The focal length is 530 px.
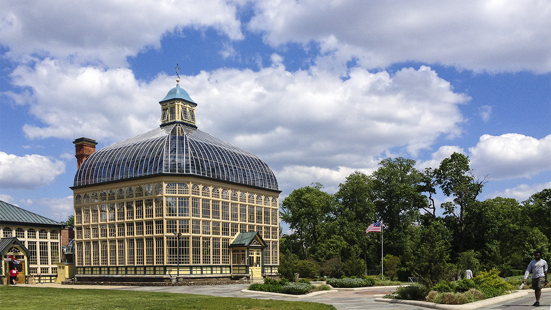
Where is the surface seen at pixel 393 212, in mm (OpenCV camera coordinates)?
(15834, 7748, 70438)

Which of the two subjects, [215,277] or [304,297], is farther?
[215,277]

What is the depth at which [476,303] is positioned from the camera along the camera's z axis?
20391mm

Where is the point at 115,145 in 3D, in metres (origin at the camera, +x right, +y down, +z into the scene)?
(-17.82, -1.08, 58.75)

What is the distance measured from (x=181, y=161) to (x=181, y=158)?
31cm

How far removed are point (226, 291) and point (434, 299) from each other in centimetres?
1756

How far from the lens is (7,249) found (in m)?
51.5

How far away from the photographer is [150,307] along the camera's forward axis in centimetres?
2228

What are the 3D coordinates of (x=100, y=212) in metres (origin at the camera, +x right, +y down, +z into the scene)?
(-18.12, 5.95, 54.56)

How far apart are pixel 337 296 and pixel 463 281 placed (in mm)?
8061

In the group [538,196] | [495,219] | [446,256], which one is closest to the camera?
[446,256]

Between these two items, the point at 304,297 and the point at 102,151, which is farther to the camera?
the point at 102,151

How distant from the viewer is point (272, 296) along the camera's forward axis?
29672mm

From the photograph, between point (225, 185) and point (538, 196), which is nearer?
point (225, 185)

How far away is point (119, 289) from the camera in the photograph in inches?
1583

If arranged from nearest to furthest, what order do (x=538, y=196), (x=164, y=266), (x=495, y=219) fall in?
(x=164, y=266) → (x=495, y=219) → (x=538, y=196)

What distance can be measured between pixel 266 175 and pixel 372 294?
3045cm

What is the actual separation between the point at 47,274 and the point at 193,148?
76.4ft

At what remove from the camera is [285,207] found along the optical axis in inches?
2948

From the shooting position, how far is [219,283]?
4897 centimetres

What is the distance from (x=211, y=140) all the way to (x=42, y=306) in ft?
121

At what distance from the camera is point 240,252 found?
53.9 meters

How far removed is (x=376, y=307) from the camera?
21.4m
